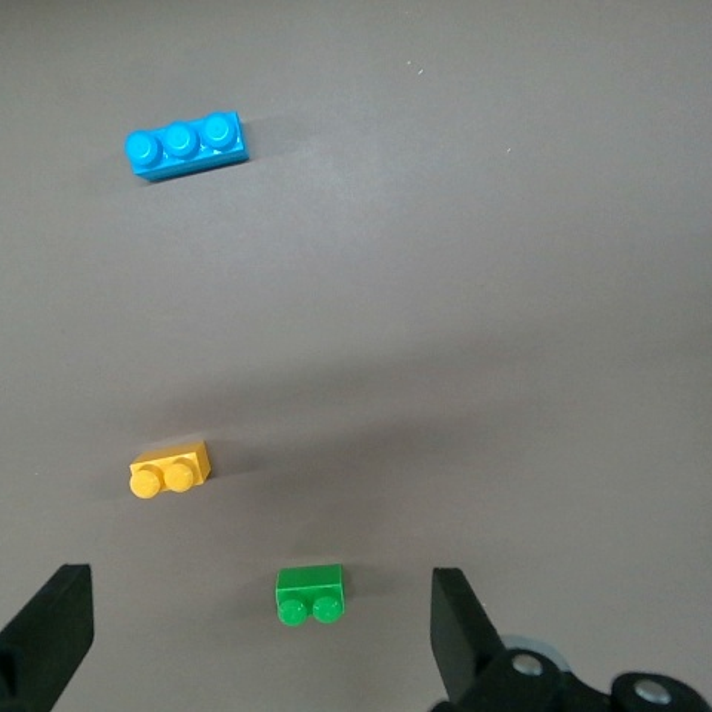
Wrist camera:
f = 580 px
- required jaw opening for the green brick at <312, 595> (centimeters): 6.5
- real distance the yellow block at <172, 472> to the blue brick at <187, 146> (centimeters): 27.3
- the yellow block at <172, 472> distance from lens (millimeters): 500
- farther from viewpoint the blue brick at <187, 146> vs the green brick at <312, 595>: green brick
